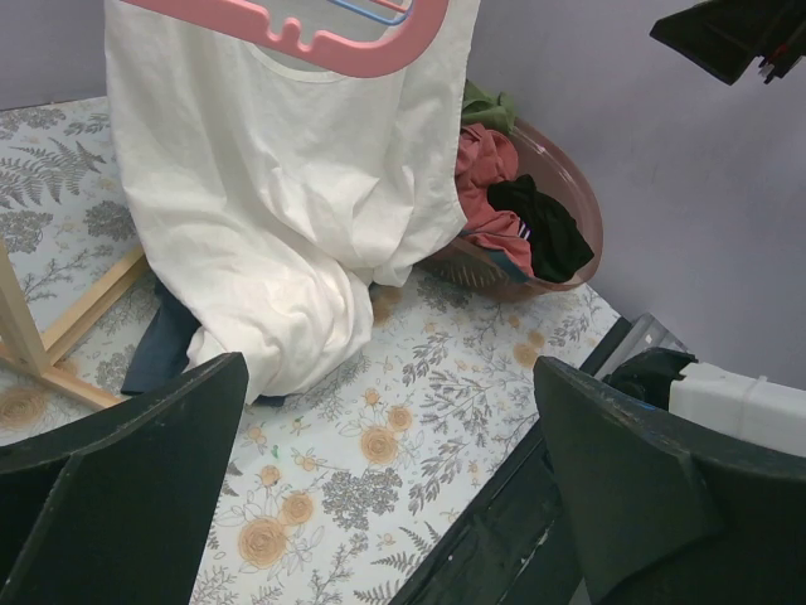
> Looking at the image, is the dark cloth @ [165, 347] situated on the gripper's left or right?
left
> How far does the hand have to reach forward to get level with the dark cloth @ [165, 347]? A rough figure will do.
19 cm
